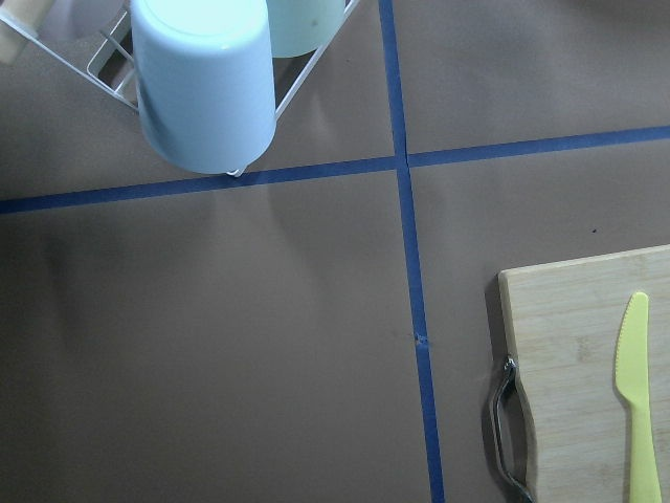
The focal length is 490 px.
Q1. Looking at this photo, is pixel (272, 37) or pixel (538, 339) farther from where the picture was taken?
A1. pixel (538, 339)

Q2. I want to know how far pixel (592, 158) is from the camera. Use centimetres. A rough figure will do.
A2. 35

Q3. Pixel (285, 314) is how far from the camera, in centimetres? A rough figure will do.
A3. 35

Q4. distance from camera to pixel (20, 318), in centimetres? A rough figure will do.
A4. 35

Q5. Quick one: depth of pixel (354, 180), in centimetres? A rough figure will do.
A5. 35

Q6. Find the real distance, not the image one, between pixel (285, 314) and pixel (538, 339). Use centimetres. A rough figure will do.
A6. 18

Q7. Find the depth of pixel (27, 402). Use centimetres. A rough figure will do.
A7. 35

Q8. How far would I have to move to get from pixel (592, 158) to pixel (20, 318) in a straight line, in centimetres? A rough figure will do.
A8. 43

